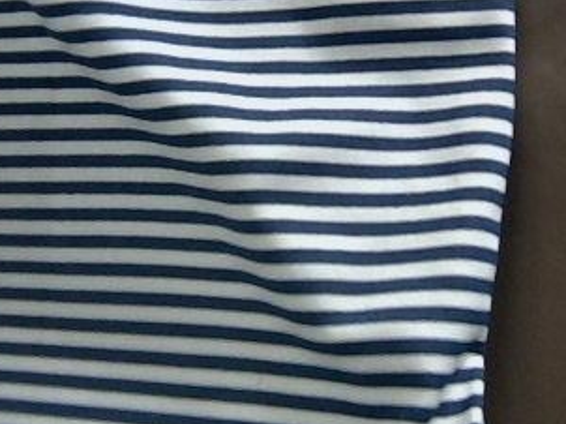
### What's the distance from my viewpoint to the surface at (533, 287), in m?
around 0.211 metres

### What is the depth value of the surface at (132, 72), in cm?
around 21.4 centimetres

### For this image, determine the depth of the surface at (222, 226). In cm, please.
around 21.5 centimetres

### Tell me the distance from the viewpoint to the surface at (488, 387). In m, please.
around 0.216 metres

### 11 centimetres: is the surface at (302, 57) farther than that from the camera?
yes

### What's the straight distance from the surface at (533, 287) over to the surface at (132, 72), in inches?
around 4.4 inches

